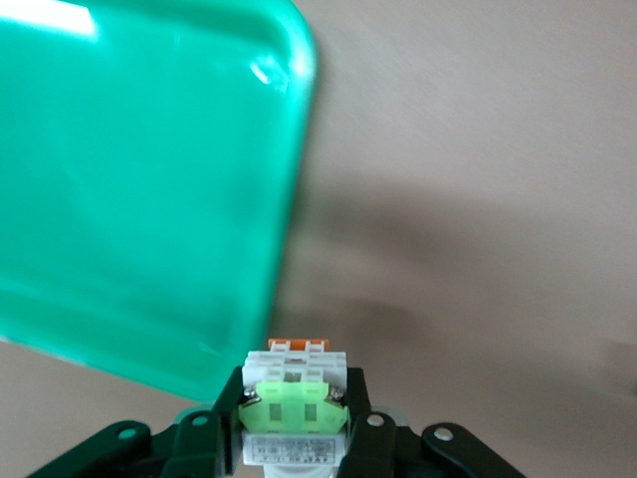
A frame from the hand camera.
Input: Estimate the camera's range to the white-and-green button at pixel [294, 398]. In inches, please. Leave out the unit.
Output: 5.0
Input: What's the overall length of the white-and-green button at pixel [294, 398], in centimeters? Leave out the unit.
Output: 3.7
